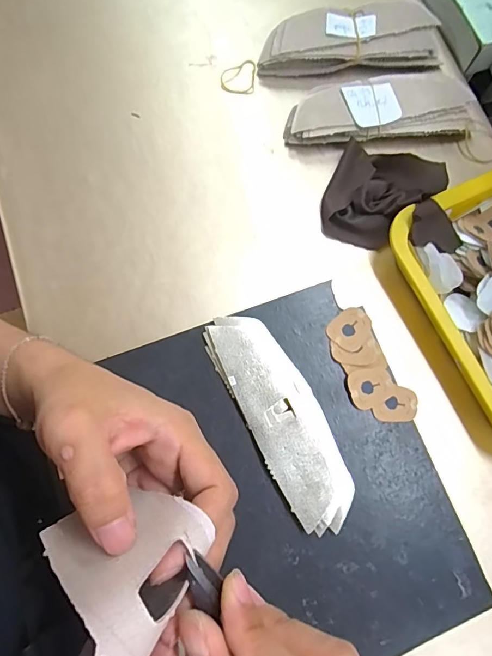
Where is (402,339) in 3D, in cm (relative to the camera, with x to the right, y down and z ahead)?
(15.1, 1.1, 40.8)

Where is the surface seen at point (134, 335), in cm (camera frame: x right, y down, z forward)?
(-10.5, 0.7, 39.5)

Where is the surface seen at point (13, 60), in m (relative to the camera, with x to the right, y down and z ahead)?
(-0.257, -0.297, 0.465)

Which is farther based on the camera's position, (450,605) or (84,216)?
(84,216)

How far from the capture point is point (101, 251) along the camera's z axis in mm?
421

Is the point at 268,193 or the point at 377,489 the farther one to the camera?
the point at 268,193

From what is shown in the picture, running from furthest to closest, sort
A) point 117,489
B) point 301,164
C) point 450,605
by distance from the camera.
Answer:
point 301,164 → point 450,605 → point 117,489

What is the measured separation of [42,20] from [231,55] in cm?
22.4

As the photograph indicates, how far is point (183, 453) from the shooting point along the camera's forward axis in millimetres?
186

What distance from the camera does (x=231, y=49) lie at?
47.3 cm

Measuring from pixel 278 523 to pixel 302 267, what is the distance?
0.772 ft

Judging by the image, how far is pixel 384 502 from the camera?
0.356 metres

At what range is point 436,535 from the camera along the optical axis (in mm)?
352

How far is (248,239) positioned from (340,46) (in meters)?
0.232

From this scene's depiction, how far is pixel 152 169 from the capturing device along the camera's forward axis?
0.444 metres

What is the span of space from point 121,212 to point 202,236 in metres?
0.088

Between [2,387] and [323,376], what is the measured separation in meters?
0.250

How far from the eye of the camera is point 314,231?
43.8cm

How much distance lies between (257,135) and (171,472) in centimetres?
37.7

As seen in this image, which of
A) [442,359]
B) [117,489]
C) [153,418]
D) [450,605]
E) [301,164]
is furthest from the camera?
[301,164]

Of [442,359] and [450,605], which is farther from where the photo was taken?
[442,359]

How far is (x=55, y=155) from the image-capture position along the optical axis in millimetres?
442

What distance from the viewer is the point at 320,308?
0.391 meters
